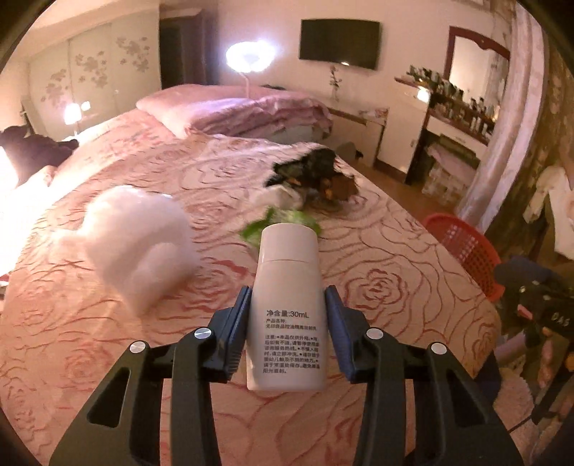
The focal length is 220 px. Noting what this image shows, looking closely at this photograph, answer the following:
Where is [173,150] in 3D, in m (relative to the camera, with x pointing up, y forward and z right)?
(0.191, 0.408, -0.246)

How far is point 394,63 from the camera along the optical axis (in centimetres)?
130.7

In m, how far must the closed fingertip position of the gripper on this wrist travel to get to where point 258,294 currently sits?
0.026

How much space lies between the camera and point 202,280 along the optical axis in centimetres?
17.7

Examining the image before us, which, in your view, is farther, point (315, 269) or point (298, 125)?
point (298, 125)

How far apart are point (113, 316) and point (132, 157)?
405 millimetres

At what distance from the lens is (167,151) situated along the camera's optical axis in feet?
1.319

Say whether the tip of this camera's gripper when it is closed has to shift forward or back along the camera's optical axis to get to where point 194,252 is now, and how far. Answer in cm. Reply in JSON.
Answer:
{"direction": "forward", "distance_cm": 4.3}

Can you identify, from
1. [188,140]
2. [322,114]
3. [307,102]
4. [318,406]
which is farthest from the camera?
[322,114]

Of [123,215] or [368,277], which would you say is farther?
[368,277]

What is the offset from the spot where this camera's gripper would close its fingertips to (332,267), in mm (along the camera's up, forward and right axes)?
(8, 69, 42)

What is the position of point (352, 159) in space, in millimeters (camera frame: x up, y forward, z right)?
(527, 1363, 440)

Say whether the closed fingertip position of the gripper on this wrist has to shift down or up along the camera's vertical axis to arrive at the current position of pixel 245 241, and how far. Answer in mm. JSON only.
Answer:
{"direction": "up", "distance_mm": 32}

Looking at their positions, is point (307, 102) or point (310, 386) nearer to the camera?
point (310, 386)

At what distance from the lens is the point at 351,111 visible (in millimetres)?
1631

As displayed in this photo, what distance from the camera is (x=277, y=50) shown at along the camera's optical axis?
200.2cm

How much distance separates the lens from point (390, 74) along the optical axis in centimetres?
140.7

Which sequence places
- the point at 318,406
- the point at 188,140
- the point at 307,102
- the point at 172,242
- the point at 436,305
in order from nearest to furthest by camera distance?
1. the point at 318,406
2. the point at 172,242
3. the point at 436,305
4. the point at 188,140
5. the point at 307,102

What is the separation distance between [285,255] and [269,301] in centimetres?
2.9

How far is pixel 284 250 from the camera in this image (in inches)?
4.88

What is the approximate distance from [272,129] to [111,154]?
2.523 ft

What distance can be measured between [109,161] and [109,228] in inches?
35.43

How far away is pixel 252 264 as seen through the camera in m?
0.194

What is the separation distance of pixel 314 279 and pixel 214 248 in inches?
4.75

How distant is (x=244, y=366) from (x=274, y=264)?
0.253 feet

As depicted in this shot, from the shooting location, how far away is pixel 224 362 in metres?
0.066

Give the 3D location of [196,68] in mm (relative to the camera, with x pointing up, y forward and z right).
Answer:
(2813, 2622, -1495)
